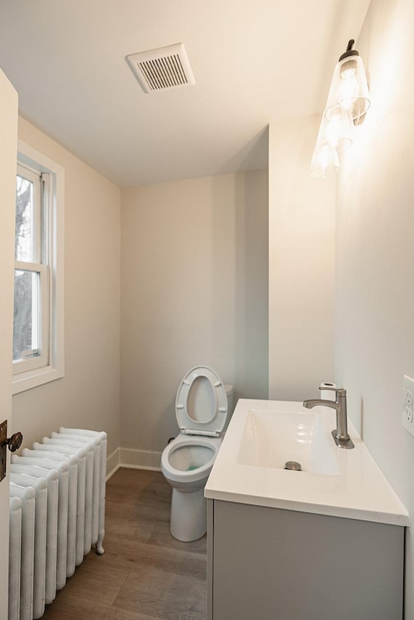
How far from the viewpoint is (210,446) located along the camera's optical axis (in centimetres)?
219

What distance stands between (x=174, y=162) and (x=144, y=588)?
8.26 feet

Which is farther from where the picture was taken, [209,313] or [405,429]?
[209,313]

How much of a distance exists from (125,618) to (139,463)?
1.38 meters

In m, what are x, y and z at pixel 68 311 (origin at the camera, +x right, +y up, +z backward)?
(-0.91, -0.01, -2.18)

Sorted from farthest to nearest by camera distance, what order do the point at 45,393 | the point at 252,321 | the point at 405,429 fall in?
1. the point at 252,321
2. the point at 45,393
3. the point at 405,429

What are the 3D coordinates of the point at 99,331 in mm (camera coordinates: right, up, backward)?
(-828, -165, -2554)

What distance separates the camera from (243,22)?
120 centimetres

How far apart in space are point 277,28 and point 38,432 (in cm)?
224

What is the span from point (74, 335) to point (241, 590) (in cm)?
176

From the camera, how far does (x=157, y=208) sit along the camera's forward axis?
2.77 metres

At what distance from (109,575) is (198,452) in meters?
0.80

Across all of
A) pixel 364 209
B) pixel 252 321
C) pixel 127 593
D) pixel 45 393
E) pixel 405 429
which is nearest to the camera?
pixel 405 429

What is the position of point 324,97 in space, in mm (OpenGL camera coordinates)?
(581, 1061, -1654)

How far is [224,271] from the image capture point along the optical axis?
2.63m

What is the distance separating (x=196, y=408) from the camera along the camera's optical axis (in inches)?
95.2

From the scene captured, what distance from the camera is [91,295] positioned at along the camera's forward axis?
2442 mm

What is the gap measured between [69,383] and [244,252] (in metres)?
1.56

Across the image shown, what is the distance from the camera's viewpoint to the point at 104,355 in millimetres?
2625

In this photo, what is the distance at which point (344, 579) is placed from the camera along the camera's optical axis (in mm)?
850

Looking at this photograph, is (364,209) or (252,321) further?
(252,321)

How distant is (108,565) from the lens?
1.78 m

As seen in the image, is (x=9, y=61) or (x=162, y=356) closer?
(x=9, y=61)
